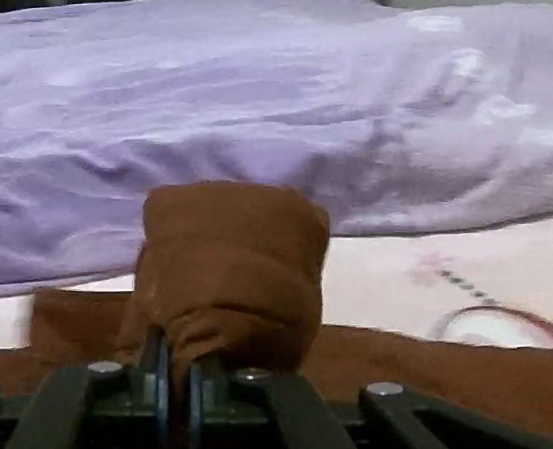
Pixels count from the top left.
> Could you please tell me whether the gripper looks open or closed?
Closed, pinching fabric
> Please determine how far apart point (513, 39) and the large brown garment at (539, 395) are.
I'd say 653 millimeters.
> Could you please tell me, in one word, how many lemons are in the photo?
Zero
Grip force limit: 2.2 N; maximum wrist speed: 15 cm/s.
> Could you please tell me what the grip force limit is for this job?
2.2 N
> What is the depth value of point (513, 39)?
829 millimeters from the camera.
> Depth reading at the rumpled purple duvet at (50, 135)?
It's about 574 millimeters away.
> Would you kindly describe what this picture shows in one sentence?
A dark gripper is pinching a fold of brown fabric above a pale patterned surface, with rumpled purple bedding behind it.
